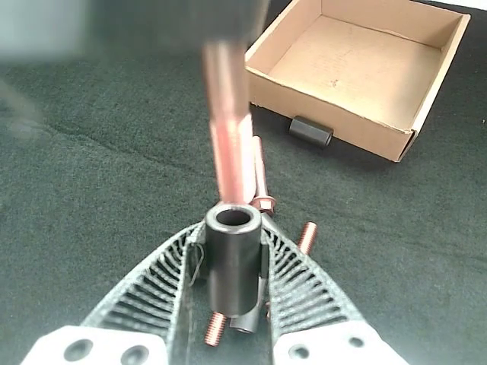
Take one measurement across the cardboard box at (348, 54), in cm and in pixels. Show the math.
Physical size ~ 15.3 cm
Opposite edges: (272, 23), (437, 91)
Size in pixels = sqrt((437 - 272)**2 + (91 - 23)**2) = 178 px
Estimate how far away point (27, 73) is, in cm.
39.1
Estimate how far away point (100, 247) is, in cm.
27.6
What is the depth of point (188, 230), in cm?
12.4
